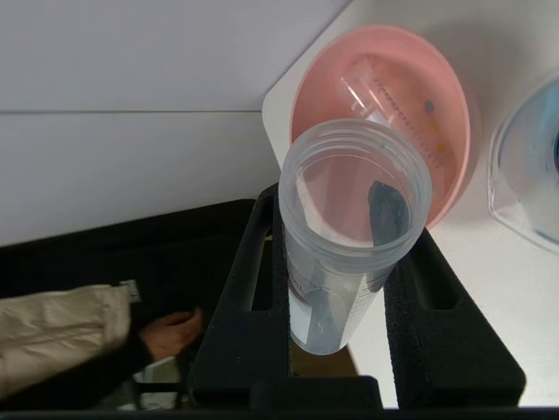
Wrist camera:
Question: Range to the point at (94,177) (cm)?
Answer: Looks like 47.2cm.

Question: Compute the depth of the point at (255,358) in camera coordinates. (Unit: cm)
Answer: Looks like 7.0cm.

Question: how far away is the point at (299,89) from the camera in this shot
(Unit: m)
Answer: The depth is 0.293m.

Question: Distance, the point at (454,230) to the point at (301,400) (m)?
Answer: About 0.275m apart.

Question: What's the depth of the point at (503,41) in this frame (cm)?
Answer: Maybe 24.6cm.

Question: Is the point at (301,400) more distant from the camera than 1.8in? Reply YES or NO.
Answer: YES

